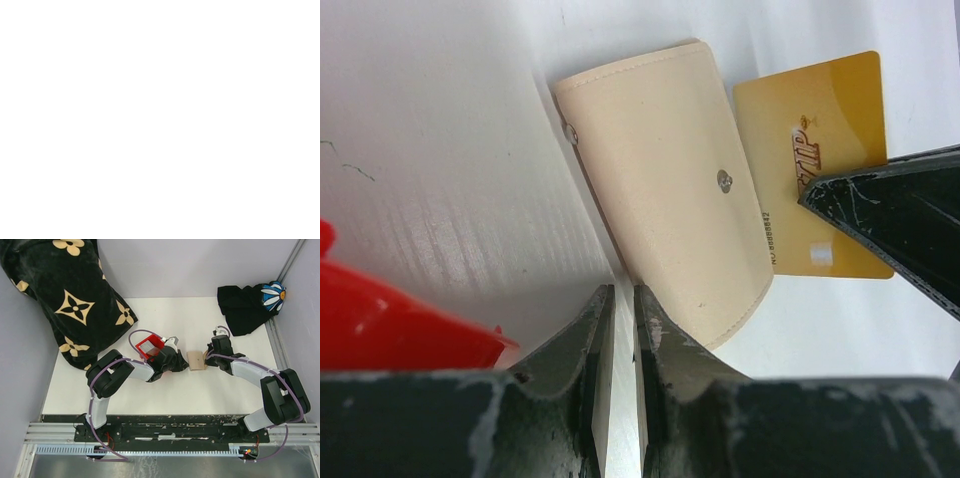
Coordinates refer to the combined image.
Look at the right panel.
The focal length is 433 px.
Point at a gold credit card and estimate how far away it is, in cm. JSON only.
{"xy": [817, 130], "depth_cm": 16.2}
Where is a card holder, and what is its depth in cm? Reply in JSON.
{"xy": [667, 179], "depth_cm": 15.1}
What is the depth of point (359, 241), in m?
0.108
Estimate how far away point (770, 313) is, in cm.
21.6
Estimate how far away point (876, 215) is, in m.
0.155
